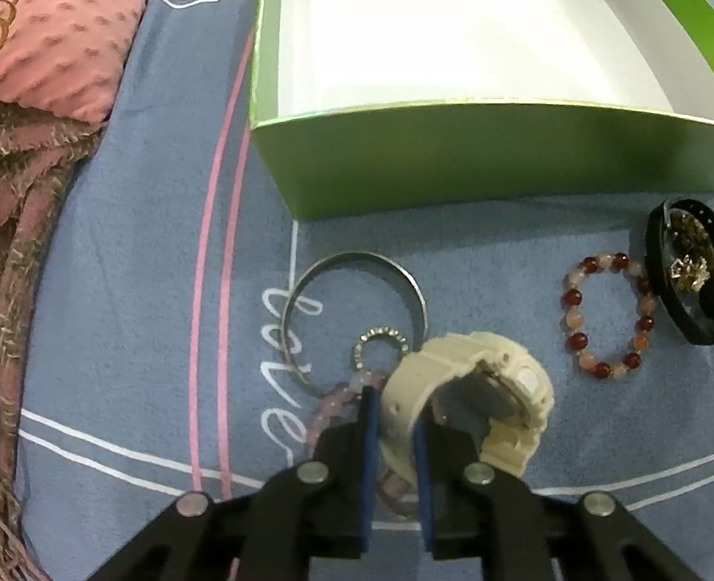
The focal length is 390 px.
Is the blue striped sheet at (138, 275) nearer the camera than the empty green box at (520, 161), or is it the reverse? The empty green box.
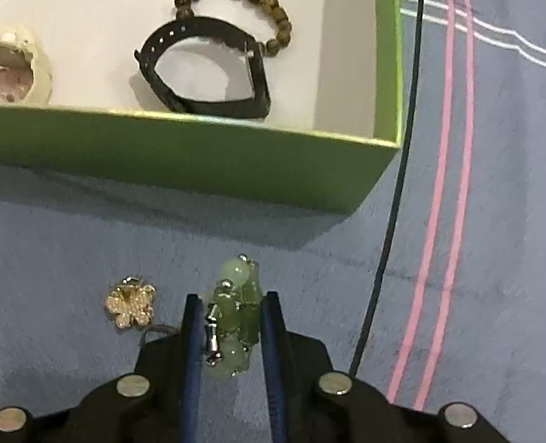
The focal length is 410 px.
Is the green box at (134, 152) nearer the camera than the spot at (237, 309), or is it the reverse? The spot at (237, 309).
